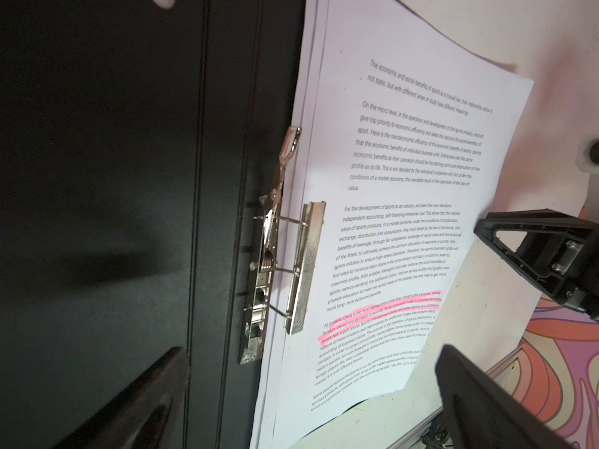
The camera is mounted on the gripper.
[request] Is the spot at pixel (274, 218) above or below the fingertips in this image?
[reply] above
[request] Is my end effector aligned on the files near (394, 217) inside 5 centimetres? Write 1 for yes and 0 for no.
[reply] 0
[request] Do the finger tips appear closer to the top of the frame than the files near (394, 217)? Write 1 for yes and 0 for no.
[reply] 0
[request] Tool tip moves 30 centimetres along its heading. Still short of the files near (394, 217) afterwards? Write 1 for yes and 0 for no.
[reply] 0
